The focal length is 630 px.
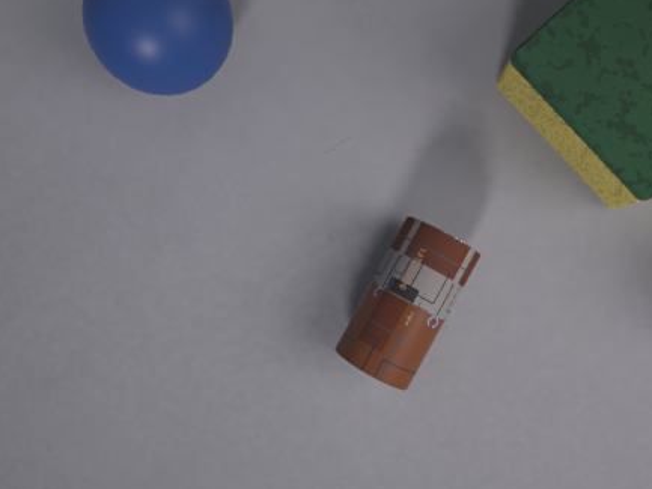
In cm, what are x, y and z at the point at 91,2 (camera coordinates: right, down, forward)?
(-8.4, -8.7, 23.1)

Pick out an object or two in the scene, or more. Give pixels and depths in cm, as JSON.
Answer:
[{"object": "sponge", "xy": [631, 77], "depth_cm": 22.5}, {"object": "ball", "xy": [158, 26], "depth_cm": 22.6}, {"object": "battery", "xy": [407, 303], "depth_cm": 23.4}]

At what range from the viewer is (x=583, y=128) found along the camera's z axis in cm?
22.6

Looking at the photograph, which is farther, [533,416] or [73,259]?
[73,259]

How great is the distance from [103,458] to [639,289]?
0.240 meters

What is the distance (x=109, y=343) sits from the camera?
0.279 meters

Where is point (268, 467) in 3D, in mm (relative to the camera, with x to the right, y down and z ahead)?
(-25, 96, 270)

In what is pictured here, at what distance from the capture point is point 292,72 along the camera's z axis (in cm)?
27.5

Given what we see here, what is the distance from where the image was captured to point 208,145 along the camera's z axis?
278 mm

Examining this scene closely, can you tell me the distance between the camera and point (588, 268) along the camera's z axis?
0.260 m

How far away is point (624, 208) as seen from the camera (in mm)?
259

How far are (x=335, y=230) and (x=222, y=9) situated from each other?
0.098 metres

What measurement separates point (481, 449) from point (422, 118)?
0.142 m

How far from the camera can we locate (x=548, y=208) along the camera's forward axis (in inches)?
10.33

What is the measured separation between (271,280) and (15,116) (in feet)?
0.447

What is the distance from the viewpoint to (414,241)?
0.237m

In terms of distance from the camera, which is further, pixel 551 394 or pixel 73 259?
pixel 73 259
